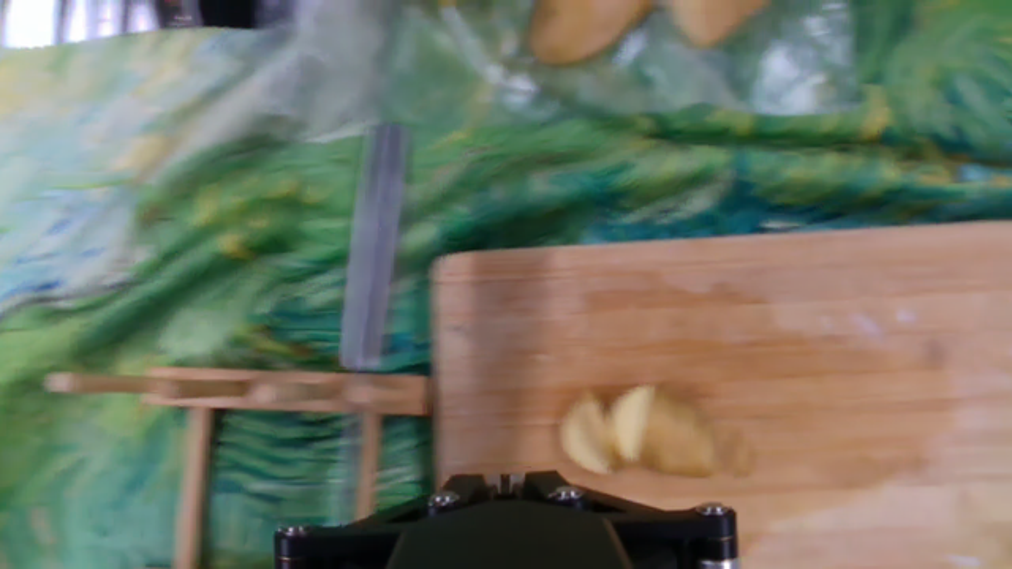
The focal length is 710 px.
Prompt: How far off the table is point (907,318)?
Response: 16 mm.

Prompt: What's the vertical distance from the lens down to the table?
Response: 400 mm.

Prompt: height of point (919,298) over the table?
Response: 16 mm.

